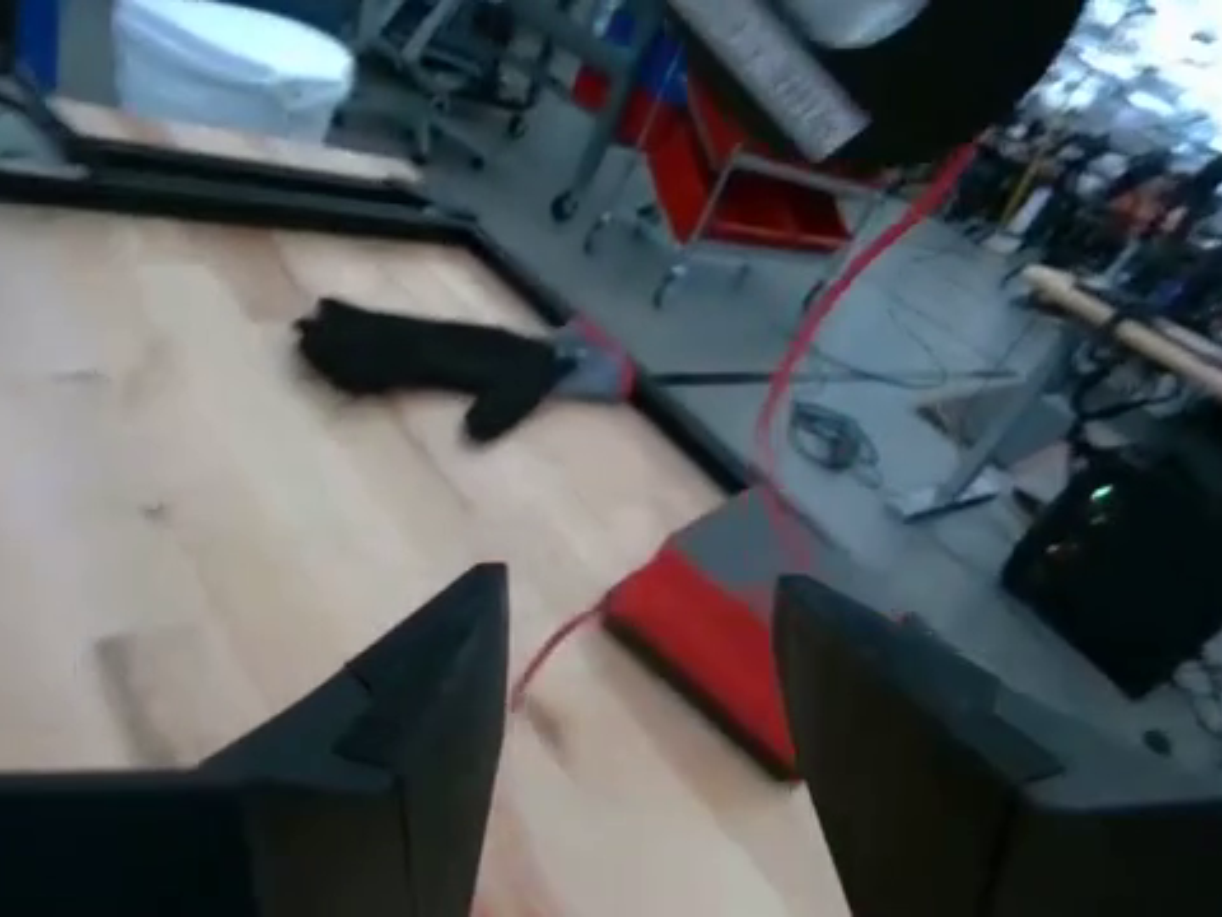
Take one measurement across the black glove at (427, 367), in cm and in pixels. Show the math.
True span ≈ 14.6 cm
Opposite edges: (296, 330), (541, 400)
Apparent span = √((541 - 296)² + (400 - 330)²) = 255 px
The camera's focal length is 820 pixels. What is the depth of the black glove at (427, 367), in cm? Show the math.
Depth = focal length × true span / apparent span = 820 × 14.6 / 255 = 46.9 cm
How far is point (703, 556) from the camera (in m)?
0.35
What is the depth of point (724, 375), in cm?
277.3
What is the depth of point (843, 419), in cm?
284.0
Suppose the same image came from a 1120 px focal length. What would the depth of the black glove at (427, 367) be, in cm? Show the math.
Depth = focal length × true span / apparent span = 1120 × 14.6 / 255 = 64.1 cm
